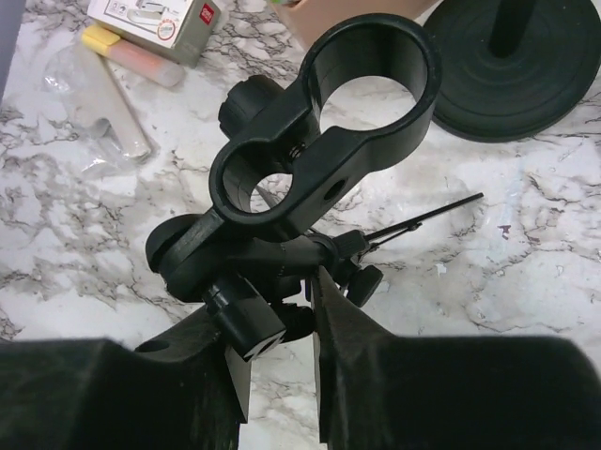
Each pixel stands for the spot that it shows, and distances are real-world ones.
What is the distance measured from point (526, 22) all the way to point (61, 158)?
0.404 metres

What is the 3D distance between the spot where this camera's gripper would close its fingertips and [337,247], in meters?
0.041

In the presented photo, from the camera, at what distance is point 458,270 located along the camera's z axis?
23.9cm

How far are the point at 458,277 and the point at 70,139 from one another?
0.377 m

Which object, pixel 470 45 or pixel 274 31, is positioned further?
pixel 274 31

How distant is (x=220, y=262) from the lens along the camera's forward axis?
3.58 inches

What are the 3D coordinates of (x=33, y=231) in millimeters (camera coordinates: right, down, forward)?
(-276, 3, 372)

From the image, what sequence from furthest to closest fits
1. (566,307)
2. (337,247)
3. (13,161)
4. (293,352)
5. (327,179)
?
(13,161) > (293,352) > (566,307) > (337,247) > (327,179)

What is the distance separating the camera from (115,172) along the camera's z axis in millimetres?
338

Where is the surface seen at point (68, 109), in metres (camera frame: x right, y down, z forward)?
(-0.222, -0.112, 0.343)

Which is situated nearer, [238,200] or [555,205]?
[238,200]

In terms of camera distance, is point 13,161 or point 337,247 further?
point 13,161

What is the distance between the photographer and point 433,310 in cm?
24.3

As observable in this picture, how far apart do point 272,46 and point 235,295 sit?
0.879ft

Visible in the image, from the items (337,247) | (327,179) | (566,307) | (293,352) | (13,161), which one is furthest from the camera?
(13,161)

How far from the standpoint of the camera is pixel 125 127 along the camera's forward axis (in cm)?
32.8

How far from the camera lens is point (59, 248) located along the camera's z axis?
357mm

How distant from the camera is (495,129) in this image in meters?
0.230

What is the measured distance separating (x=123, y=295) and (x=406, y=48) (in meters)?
0.319

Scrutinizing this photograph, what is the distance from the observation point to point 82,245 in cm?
34.8

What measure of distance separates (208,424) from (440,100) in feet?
0.765

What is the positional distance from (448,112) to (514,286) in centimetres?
11.8

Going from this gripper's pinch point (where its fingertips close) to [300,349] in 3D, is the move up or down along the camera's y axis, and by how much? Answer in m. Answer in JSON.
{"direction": "down", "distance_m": 0.070}

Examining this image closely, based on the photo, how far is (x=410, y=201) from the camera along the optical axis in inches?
9.97

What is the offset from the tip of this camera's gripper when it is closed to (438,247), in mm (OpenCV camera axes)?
(96, -6, 96)

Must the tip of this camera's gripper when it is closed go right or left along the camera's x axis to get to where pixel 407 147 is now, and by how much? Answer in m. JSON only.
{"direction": "right", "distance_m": 0.034}

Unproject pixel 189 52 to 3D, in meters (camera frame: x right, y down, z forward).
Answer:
(-0.097, -0.149, 0.309)
